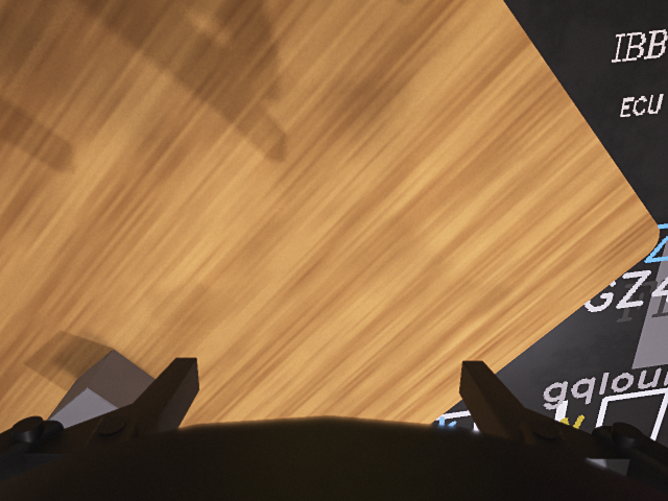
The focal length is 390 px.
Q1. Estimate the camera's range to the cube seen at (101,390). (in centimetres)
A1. 16.1 cm

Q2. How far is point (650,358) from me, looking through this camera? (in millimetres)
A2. 214 mm

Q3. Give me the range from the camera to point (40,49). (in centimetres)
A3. 13.2 cm

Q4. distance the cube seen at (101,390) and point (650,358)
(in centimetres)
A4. 27.6 cm

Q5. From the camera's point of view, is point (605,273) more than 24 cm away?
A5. no

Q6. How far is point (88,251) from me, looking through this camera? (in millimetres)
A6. 161 mm

